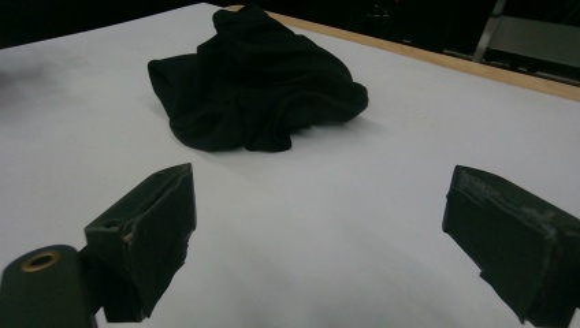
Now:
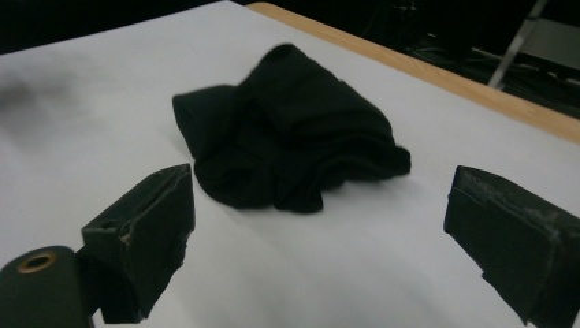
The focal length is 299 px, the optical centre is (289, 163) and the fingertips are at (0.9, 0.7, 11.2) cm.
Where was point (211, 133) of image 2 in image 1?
[184, 87]
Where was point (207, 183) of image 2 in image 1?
[181, 133]
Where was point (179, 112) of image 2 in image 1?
[155, 77]
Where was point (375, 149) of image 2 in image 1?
[333, 86]
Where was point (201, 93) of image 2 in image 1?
[175, 58]
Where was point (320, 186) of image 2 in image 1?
[286, 122]
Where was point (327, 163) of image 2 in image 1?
[289, 97]
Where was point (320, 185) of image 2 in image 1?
[285, 118]
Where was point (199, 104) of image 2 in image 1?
[172, 66]
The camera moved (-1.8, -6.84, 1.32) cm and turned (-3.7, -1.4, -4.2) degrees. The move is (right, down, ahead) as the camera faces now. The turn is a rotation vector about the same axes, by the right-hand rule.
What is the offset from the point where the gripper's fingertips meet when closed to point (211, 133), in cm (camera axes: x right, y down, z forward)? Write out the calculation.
Same point in image 1: (184, 87)
Lens distortion: small
Corrected for the turn = (184, 87) rotated by (3.7, 1.4, 4.2) degrees = (197, 59)
Disparity in y = 59 - 133 = -74 px
Pixels from centre = 59 - 163 = -104 px
Depth = (focal length * move down - pixels from centre * move ahead) / disparity = (299 * (-6.84) - (-104) * 1.32) / (-74) = (-2045.16 - (-137.28)) / (-74) = -1907.88 / (-74) = 25.8 cm
Right of the camera = (x - centre x) * depth / focal length = (211 - 289) * 25.8 / 299 = -6.7 cm
Down from the camera = (y - centre y) * depth / focal length = (133 - 163) * 25.8 / 299 = -2.6 cm
Offset = (right, down, depth) - fingertips = (-6.7, -2.6, 25.8) - (0.9, 0.7, 11.2) = (-7.6, -3.3, 14.6) cm
Would closing now pinch that exact spot? no
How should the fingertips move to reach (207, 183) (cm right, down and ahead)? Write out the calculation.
Same point in image 1: (181, 133)
Lens distortion: small
Corrected for the turn = (181, 133) rotated by (3.7, 1.4, 4.2) degrees = (191, 106)
Disparity in y = 106 - 183 = -77 px
Pixels from centre = 106 - 163 = -57 px
Depth = (focal length * move down - pixels from centre * move ahead) / disparity = (299 * (-6.84) - (-57) * 1.32) / (-77) = (-2045.16 - (-75.24)) / (-77) = -1969.92 / (-77) = 25.6 cm
Right of the camera = (x - centre x) * depth / focal length = (207 - 289) * 25.6 / 299 = -7.0 cm
Down from the camera = (y - centre y) * depth / focal length = (183 - 163) * 25.6 / 299 = 1.7 cm
Offset = (right, down, depth) - fingertips = (-7.0, 1.7, 25.6) - (0.9, 0.7, 11.2) = (-7.9, 1.0, 14.4) cm
Would closing now pinch that exact spot? no
